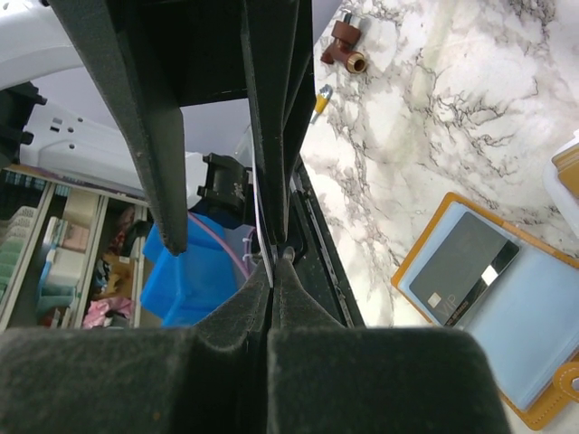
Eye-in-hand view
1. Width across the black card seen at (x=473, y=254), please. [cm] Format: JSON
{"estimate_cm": 5.1}
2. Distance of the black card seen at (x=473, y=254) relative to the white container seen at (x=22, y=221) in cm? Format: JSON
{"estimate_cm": 265.5}
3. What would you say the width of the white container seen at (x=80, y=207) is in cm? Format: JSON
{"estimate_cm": 19.7}
